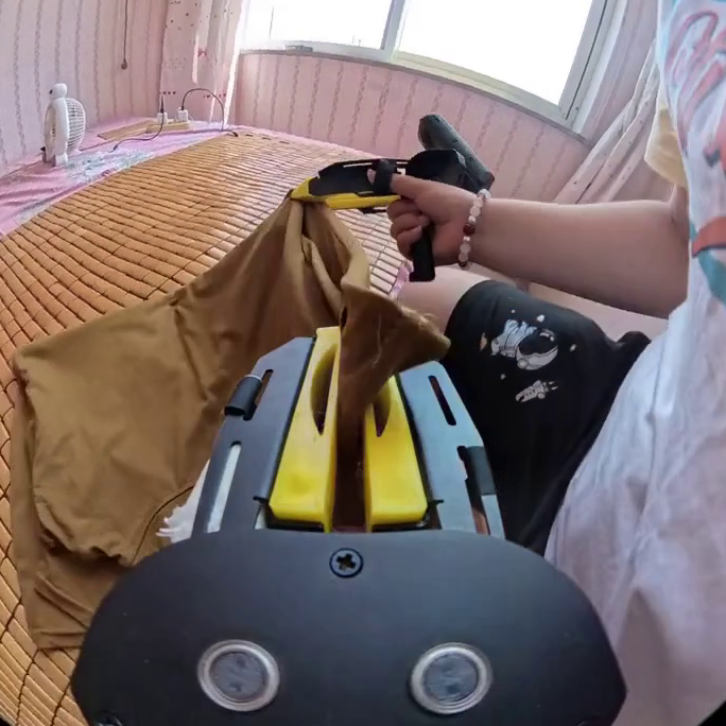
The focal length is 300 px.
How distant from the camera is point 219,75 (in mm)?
927

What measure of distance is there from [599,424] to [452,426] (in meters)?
0.171

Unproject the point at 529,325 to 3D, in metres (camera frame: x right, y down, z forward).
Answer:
(0.154, -0.032, 0.251)

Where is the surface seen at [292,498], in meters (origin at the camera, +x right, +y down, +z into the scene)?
(-0.016, 0.032, 0.065)

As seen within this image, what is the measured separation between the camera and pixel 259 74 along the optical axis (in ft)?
3.310

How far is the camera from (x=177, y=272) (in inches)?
13.22

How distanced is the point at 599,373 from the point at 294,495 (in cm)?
23.8

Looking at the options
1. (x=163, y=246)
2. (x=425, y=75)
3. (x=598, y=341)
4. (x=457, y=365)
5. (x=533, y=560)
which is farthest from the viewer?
(x=425, y=75)

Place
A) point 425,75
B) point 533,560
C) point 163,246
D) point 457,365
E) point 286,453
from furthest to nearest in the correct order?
point 425,75, point 163,246, point 457,365, point 286,453, point 533,560

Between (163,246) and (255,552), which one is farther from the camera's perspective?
(163,246)

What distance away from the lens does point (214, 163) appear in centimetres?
59.3

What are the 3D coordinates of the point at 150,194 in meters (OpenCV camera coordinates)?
(-0.444, -0.335, 0.458)

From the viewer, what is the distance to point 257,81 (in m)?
1.036

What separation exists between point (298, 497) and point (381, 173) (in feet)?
0.868

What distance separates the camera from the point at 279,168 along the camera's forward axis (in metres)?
0.626

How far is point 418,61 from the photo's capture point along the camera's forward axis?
2.902 feet

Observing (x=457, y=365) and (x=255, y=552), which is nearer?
(x=255, y=552)

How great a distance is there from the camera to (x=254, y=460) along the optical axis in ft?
0.233

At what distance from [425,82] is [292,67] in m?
0.668

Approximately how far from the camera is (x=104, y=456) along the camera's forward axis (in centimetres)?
19.1

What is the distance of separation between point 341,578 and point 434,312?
31.8 cm

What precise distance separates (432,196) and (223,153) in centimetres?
75.4

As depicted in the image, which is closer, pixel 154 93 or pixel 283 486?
pixel 283 486
